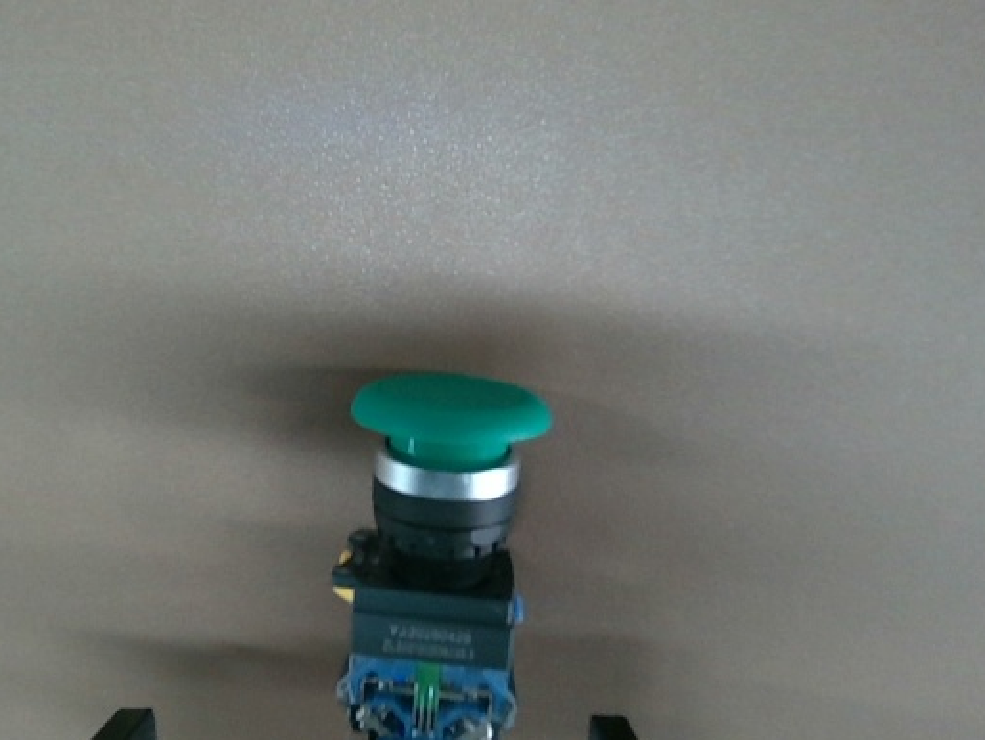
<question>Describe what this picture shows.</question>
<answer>A green mushroom-shaped push button with a silver ring and a black and blue switch body is seen against a plain grey-brown surface, with two dark gripper tips at the bottom edge.</answer>
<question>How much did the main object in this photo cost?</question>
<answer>Can't tell from the photo.</answer>
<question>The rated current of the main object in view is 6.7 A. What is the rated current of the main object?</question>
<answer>Its rated current is 6.7 A.</answer>
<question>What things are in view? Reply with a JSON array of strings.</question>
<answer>["green push button with switch body", "plain grey-brown surface", "two dark gripper tips"]</answer>
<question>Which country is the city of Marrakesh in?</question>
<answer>Morocco</answer>
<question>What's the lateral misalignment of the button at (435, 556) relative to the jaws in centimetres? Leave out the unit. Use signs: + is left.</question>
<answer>-1.2</answer>
